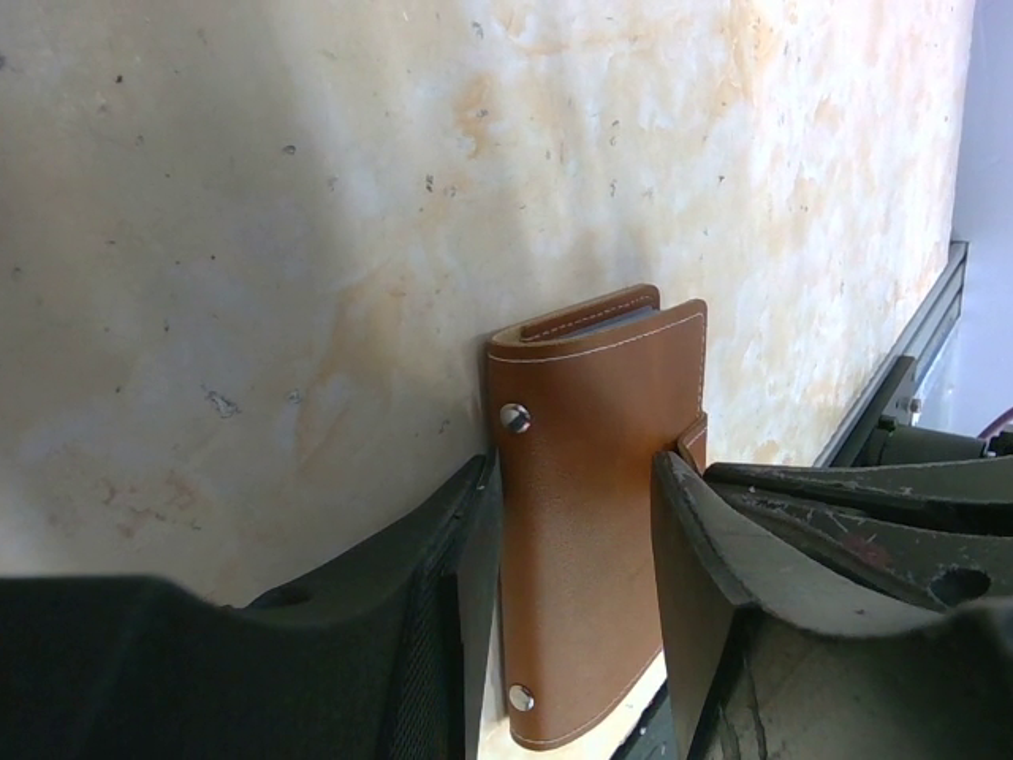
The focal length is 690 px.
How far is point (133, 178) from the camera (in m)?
0.089
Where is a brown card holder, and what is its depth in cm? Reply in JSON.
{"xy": [595, 371], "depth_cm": 15.1}
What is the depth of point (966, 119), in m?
0.568
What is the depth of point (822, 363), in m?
0.345
